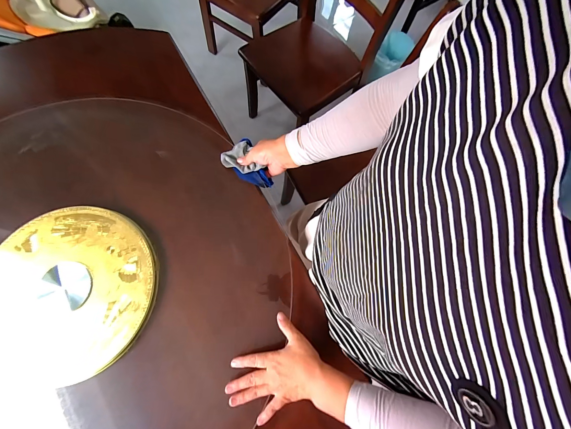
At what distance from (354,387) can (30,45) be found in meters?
1.10

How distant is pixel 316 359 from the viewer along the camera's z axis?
1.388 ft

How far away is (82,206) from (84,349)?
282mm

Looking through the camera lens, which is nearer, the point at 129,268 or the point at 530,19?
the point at 530,19

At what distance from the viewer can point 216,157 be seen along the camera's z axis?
617mm

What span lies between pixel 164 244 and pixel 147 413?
0.998 ft

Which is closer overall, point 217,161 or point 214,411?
point 214,411

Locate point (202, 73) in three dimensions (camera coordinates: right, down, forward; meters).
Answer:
(-0.547, -0.936, 1.756)

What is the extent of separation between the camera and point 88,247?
0.54 m

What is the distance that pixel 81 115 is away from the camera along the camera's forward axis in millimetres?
615

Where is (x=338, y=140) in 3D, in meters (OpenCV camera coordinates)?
(0.088, -0.122, 0.440)

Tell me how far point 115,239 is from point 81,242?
6.7cm

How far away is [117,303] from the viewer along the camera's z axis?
0.51m

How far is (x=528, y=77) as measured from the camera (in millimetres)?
159

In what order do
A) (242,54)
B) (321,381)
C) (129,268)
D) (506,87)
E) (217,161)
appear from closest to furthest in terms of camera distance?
(506,87) → (321,381) → (129,268) → (217,161) → (242,54)

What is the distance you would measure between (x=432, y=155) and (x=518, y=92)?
0.06 m

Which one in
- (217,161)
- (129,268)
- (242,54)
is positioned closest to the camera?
(129,268)

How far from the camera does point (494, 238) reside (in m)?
0.17

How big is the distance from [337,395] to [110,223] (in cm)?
53.2

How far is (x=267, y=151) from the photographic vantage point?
525 mm

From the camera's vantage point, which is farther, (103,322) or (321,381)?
(103,322)

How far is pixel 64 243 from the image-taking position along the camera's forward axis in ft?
1.77

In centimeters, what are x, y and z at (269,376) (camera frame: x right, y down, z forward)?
(-2.7, 27.2, 44.7)
